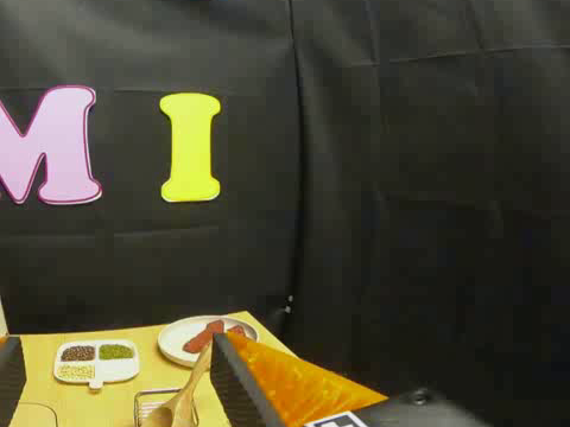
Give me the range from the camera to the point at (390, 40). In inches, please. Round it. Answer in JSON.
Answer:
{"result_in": 37}
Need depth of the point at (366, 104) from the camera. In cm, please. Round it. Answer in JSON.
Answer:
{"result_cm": 102}
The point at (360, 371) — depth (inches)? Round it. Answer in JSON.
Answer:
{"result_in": 41}
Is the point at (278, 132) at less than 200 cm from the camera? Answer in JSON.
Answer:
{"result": true}
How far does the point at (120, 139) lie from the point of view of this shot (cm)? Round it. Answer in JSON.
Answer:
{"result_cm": 83}
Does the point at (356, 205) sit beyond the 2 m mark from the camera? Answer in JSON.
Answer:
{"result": false}
